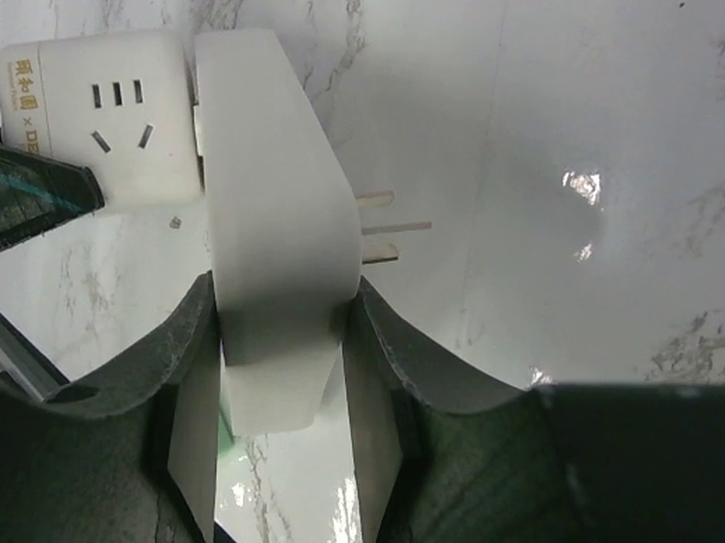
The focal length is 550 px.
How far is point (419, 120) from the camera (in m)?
0.18
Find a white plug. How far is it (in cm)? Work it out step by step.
Location: (99, 103)
Opposite edges: (88, 37), (107, 208)
Size in pixels = √((107 − 88)² + (208 − 37)²) = 172 px
Physical size ≈ 5.3 cm
Distance from the camera = focal length × physical size ÷ size in pixels = 550 × 5.3 ÷ 172 = 16.9 cm
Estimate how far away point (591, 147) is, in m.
0.14
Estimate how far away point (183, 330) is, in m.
0.10
